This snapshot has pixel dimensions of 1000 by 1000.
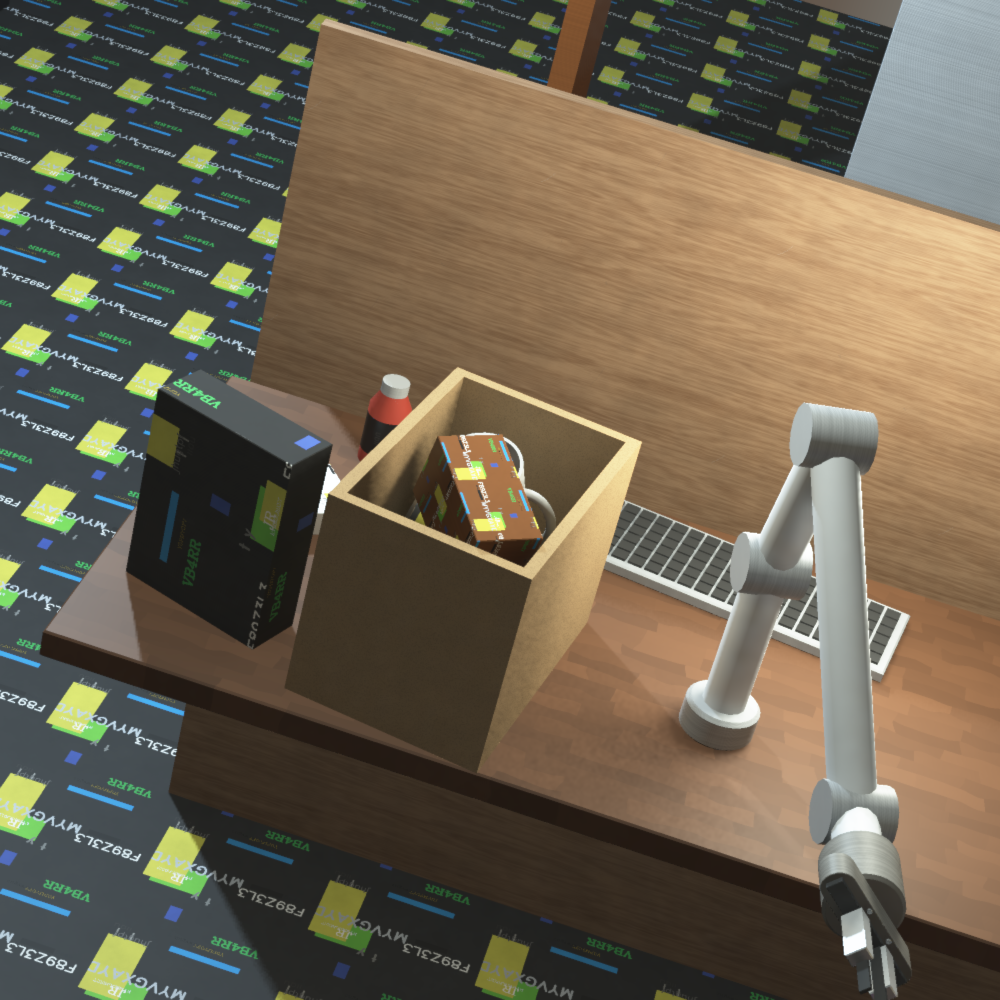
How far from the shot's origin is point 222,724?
3.129m

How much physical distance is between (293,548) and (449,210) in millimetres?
607

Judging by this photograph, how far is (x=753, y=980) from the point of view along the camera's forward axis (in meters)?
3.137

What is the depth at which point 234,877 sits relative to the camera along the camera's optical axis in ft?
10.154

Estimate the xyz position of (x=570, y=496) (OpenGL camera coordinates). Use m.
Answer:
(0.070, 0.003, -2.372)

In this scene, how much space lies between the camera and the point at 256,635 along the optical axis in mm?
2267

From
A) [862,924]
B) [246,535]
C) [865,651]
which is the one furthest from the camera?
[246,535]

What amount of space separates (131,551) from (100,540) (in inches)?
53.68

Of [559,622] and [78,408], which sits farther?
[78,408]

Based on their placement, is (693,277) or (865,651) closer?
(865,651)

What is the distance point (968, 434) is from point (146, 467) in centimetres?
96.3

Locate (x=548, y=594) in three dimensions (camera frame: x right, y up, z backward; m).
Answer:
(0.044, -0.086, -2.182)

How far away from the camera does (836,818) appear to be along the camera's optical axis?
205.6cm

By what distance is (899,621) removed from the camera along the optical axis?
2.556m

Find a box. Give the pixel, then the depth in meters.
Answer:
(227, 507), 2.229 meters

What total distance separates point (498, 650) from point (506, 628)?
2.5 centimetres

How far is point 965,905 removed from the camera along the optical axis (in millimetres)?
2196

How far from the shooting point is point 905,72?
3960mm
